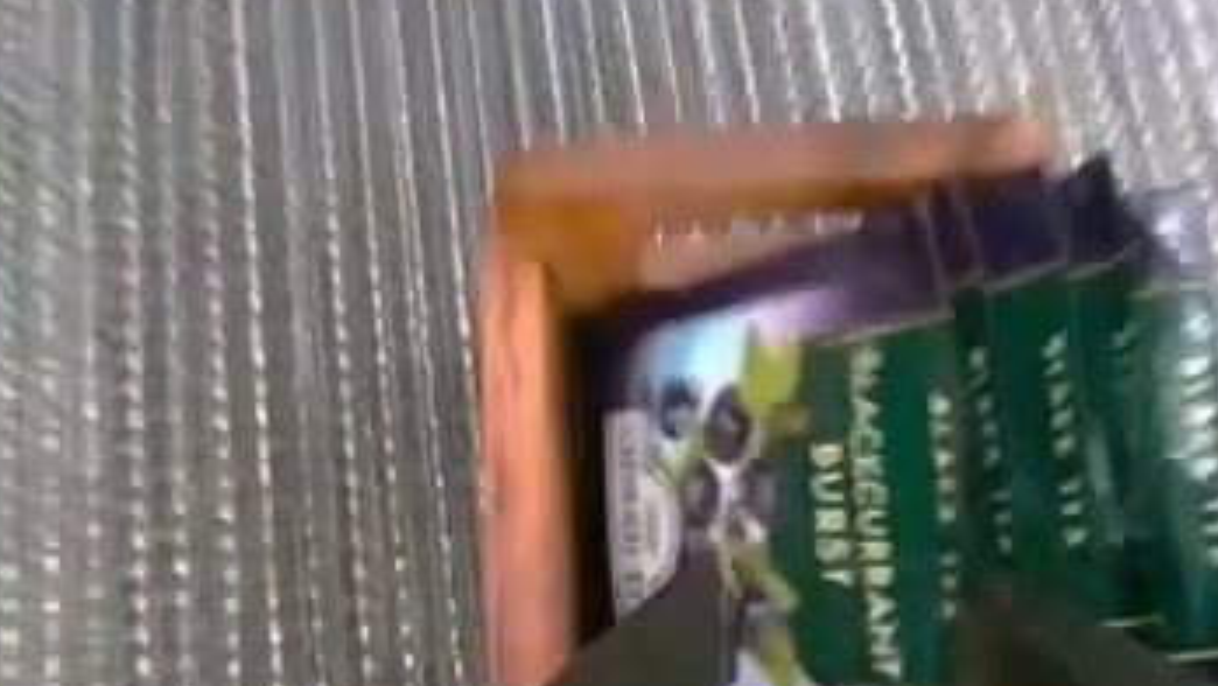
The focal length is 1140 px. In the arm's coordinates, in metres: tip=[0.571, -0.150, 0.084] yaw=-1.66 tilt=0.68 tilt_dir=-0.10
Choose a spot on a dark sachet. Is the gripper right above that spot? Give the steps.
Dark sachet: at (782, 428)
Going straight down, the gripper lands at: (835, 645)
Offset right in the image ≈ -0.006 m
Offset up in the image ≈ 0.027 m
Image right, in the arm's axes = (cos(yaw), sin(yaw)) = (cos(-1.66), sin(-1.66)) = (-0.089, -0.996)
Image up, in the arm's axes = (-sin(yaw), cos(yaw)) = (0.996, -0.089)
Move = offset right × image right + offset up × image up = -0.006 × (-0.089, -0.996) + 0.027 × (0.996, -0.089) = (0.027, 0.004) m
Target = tip + move = (0.571, -0.150) + (0.027, 0.004) = (0.598, -0.146) m
Length of the move = √(0.027² + 0.004²) = 0.027 m
Lined up (within 0.02 m)? 0.027 ≥ 0.02, so no
